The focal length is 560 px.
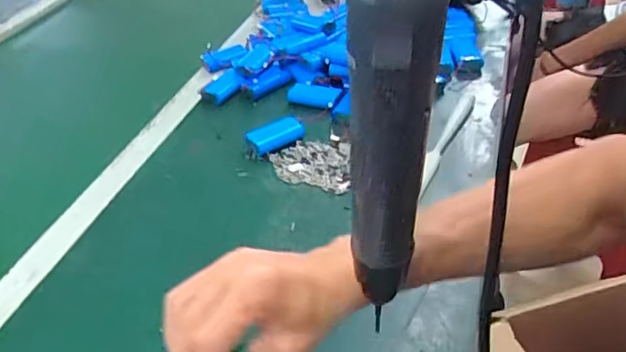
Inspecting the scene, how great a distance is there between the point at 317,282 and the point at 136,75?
1.116m

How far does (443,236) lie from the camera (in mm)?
366

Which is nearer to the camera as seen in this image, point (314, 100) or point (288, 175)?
point (288, 175)

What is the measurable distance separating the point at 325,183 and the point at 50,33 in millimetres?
748

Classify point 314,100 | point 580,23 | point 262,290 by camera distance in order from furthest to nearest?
1. point 580,23
2. point 314,100
3. point 262,290

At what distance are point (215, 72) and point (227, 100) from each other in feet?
0.311

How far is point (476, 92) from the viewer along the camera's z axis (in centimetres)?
73.7

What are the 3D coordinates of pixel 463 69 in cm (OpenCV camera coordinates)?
(20.5, -14.5, 76.9)

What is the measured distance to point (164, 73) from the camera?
1350mm

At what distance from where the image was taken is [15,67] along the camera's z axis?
1065 millimetres

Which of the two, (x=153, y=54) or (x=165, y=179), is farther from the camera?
(x=153, y=54)

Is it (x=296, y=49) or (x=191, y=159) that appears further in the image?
(x=296, y=49)

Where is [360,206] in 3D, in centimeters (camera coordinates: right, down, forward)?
(2.2, 1.4, 26.5)

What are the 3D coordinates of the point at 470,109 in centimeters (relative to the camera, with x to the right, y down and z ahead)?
(19.9, -8.4, 71.1)

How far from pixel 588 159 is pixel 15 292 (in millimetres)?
488

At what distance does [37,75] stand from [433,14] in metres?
1.094

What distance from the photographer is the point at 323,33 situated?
0.798 m

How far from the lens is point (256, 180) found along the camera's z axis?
2.076 ft

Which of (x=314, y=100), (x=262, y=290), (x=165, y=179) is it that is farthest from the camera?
(x=314, y=100)

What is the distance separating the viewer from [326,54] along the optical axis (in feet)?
2.525

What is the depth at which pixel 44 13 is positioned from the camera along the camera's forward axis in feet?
3.428

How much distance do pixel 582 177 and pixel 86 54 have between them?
3.496ft

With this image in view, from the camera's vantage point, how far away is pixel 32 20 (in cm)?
100.3
